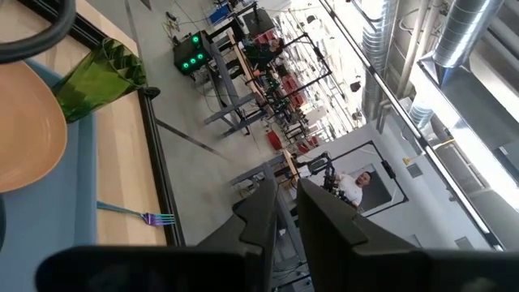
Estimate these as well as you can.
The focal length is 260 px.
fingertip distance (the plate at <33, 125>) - 17.6 inches
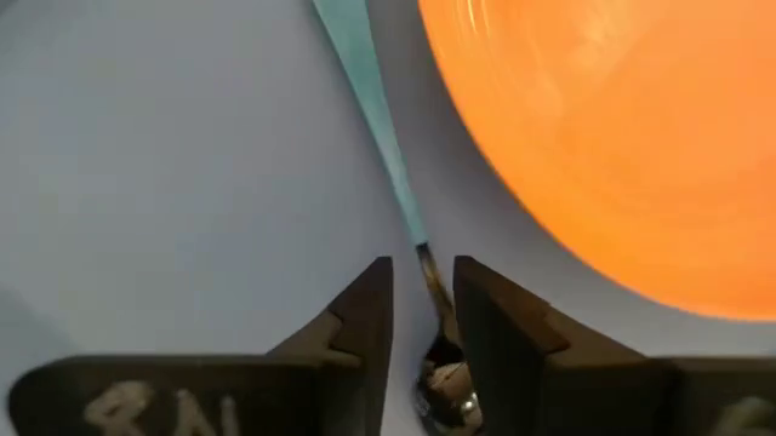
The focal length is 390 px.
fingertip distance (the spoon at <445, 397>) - 2.5 inches
